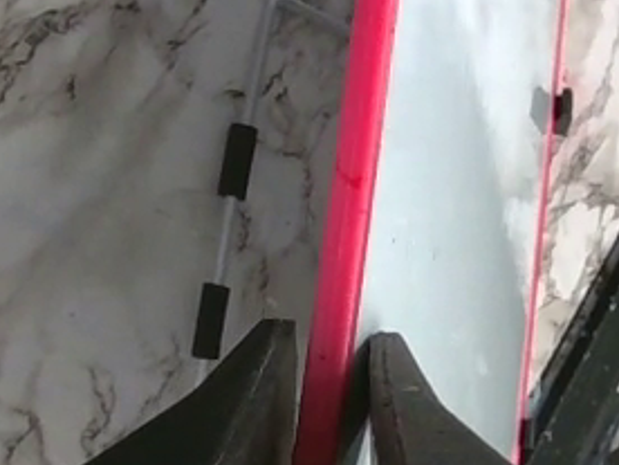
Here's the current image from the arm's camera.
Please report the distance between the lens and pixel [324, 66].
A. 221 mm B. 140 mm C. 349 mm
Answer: C. 349 mm
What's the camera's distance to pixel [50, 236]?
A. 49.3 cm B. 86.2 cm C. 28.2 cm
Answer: C. 28.2 cm
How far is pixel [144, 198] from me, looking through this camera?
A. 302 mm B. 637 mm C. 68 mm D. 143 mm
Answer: A. 302 mm
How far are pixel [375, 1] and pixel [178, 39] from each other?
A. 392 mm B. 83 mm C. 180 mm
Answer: C. 180 mm
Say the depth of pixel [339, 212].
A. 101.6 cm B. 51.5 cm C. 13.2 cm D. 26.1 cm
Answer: C. 13.2 cm
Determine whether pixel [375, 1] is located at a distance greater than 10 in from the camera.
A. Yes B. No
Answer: B. No
